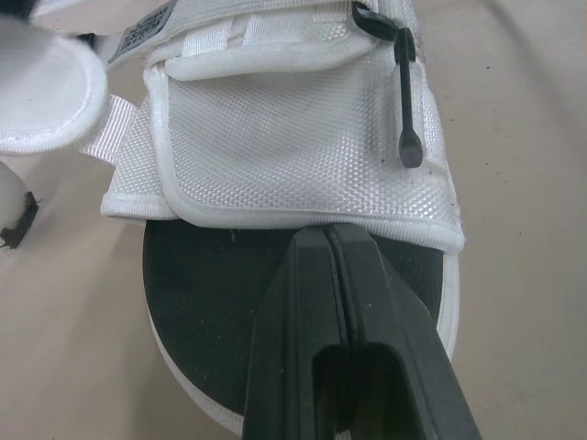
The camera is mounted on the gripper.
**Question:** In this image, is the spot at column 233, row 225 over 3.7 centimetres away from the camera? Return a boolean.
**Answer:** True

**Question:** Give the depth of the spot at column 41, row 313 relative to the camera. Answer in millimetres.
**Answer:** Around 146 millimetres

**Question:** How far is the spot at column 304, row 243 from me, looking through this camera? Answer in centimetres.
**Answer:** Around 7.6 centimetres

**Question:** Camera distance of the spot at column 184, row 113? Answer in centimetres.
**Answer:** Around 11.4 centimetres

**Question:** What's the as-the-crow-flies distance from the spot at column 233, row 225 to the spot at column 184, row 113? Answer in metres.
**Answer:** Around 0.047 metres

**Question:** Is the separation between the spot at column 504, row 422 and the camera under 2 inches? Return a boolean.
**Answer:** False

